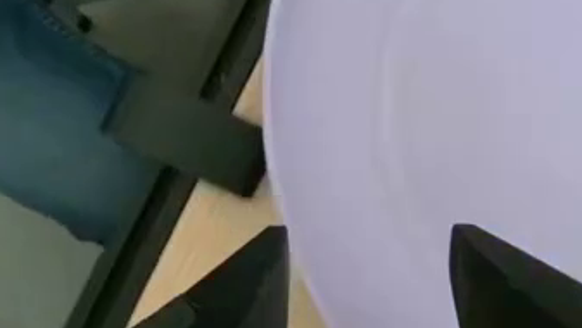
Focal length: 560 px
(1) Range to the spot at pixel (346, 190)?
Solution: Approximately 179mm.
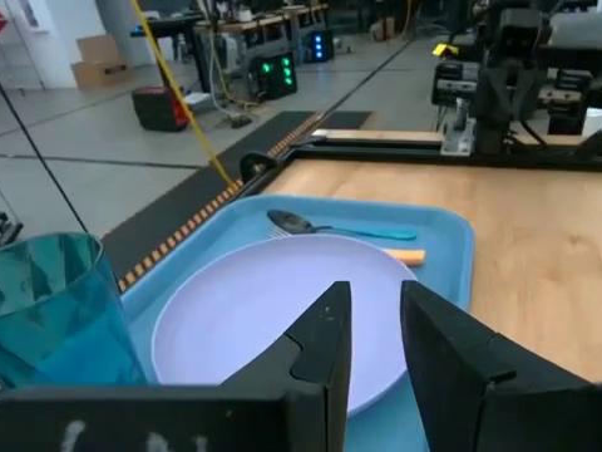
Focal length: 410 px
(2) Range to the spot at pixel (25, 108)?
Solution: Approximately 5533mm.
